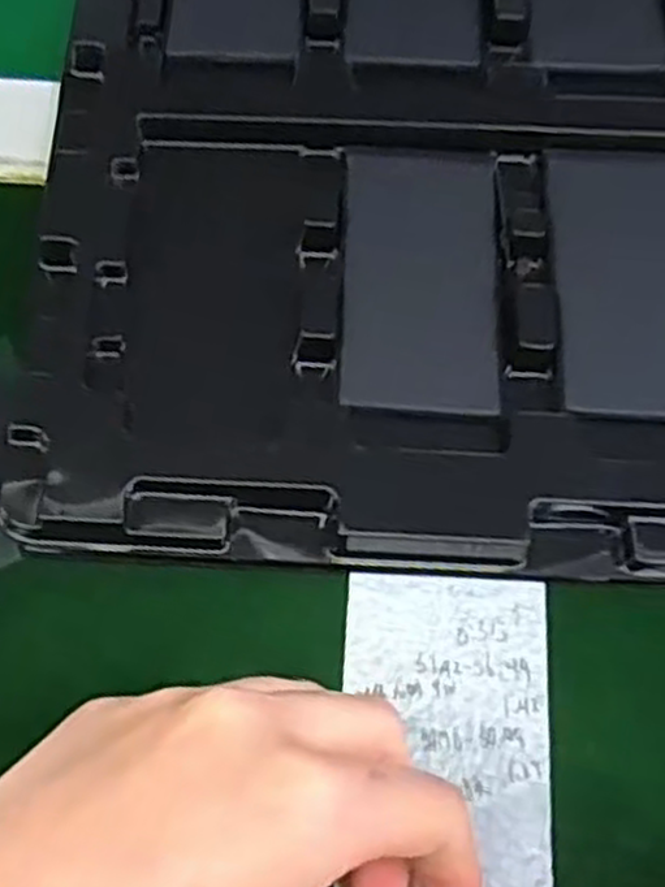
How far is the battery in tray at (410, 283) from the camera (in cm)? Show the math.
Edges: (425, 155), (417, 414)
Actual size ~ 7.5 cm
Apparent size = sqrt((425 - 417)**2 + (414 - 155)**2) = 259 px
Focal length ~ 950 px
Distance = focal length * actual size / apparent size = 950 * 7.5 / 259 = 27.5 cm
